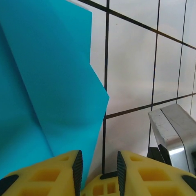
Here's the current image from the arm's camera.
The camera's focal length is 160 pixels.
Query: How much is the distance from the surface at (23, 141) to the grey metal block @ (176, 131)?
(1) 7 inches
(2) 4 inches
(3) 1 inch
(4) 2 inches
Result: (2)
Query: In terms of distance to the camera, which is greater: the surface at (193, 143) or the surface at (88, 111)?
(1) the surface at (88, 111)
(2) the surface at (193, 143)
Result: (1)
Query: From this vantage point, how far off is the teal paper sheet @ (29, 81)?
(1) 4 inches
(2) 17 inches
(3) 8 inches
Result: (1)
Query: What's the camera's distance to the grey metal block @ (176, 131)?
(1) 4 inches
(2) 1 inch
(3) 7 inches
(4) 2 inches
Result: (1)
